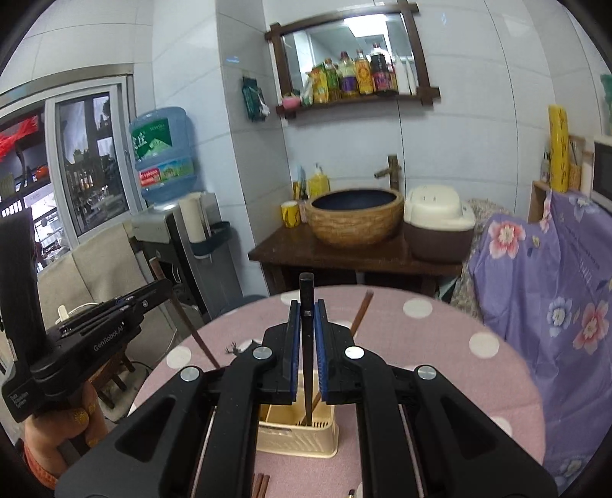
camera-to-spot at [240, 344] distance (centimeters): 48
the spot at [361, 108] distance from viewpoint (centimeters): 92
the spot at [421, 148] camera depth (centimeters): 90
